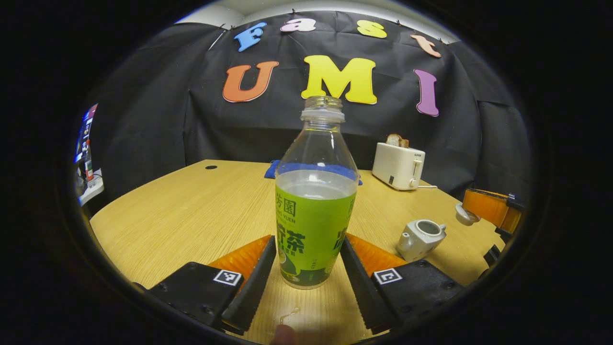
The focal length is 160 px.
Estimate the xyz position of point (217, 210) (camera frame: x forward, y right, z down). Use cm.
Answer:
(25.8, -17.4, 7.7)

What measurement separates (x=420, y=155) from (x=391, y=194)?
17.2 centimetres

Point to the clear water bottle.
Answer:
[313,225]

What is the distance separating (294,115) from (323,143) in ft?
1.887

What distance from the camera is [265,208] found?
11.62 inches

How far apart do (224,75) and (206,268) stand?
91.4cm

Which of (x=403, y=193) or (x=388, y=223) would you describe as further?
(x=403, y=193)

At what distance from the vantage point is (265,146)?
0.646 m

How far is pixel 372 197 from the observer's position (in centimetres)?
37.9

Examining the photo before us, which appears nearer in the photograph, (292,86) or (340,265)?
(340,265)

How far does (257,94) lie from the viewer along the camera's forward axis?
1.901ft

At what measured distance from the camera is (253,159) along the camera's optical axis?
2.199 feet

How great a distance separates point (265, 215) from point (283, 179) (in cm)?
19.7

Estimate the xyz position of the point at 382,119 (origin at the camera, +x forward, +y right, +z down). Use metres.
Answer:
(0.558, 0.333, -0.278)

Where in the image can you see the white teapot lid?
[460, 214]

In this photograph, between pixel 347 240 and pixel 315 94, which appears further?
pixel 315 94

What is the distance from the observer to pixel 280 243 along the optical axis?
0.375ft

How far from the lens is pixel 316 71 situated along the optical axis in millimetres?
532

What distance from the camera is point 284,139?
2.076ft
